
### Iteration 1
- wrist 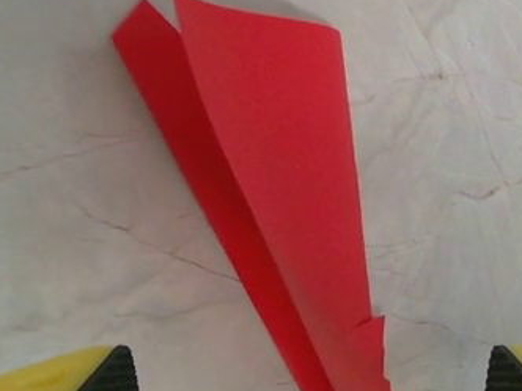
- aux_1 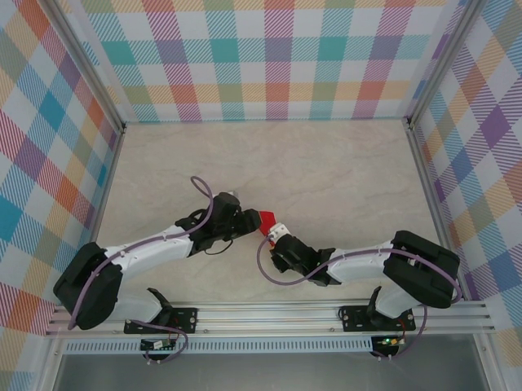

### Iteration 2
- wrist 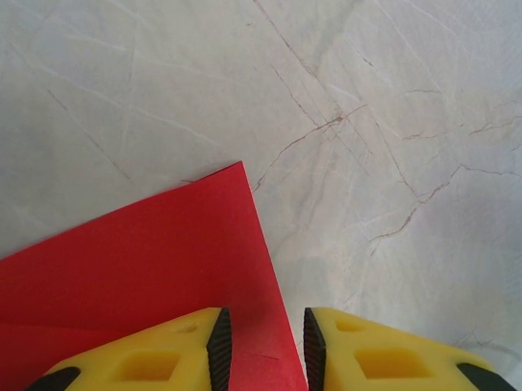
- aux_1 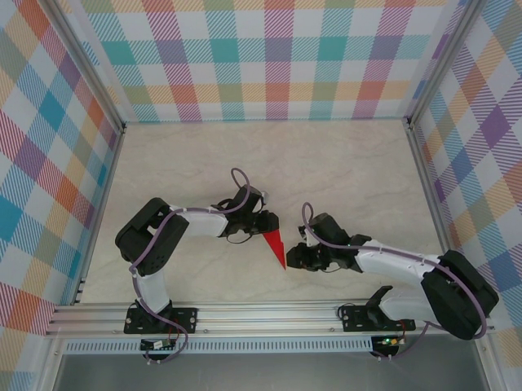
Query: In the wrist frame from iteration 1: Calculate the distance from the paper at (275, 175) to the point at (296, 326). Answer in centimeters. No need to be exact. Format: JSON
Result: {"result_cm": 5}
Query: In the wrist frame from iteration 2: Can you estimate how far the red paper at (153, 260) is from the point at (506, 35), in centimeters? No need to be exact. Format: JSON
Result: {"result_cm": 20}
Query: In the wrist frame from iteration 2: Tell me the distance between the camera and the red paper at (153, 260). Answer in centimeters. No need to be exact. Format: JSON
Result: {"result_cm": 8}
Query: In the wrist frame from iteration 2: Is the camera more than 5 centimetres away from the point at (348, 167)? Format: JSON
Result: {"result": true}
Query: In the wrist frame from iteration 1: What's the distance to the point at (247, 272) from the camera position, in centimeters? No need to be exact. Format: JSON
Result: {"result_cm": 19}
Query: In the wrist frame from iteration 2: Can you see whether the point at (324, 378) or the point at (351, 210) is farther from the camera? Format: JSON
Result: {"result": "point at (351, 210)"}
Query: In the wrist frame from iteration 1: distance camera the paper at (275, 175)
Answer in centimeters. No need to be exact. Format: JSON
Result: {"result_cm": 18}
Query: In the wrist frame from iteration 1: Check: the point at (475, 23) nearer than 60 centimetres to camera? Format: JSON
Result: {"result": true}
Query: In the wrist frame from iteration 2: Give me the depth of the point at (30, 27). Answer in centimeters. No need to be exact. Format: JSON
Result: {"result_cm": 7}
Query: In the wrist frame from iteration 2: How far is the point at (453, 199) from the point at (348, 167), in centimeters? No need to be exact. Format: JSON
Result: {"result_cm": 7}
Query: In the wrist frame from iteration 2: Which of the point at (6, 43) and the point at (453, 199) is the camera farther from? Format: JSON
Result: {"result": "point at (453, 199)"}
